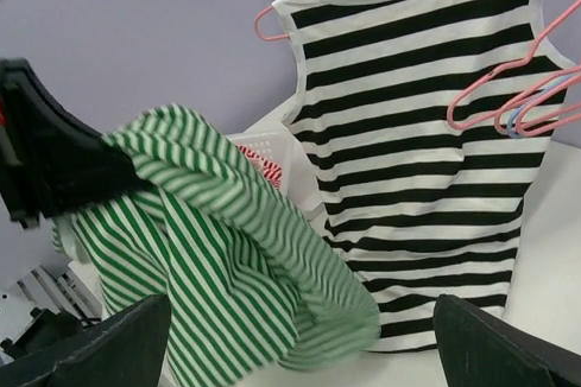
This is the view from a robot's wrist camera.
Q: Compute the distance from the fingertips to the green-and-white striped garment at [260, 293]. I need it in inches. Use a full sentence.
A: The gap between the jaw tips and the green-and-white striped garment is about 9.3 inches.
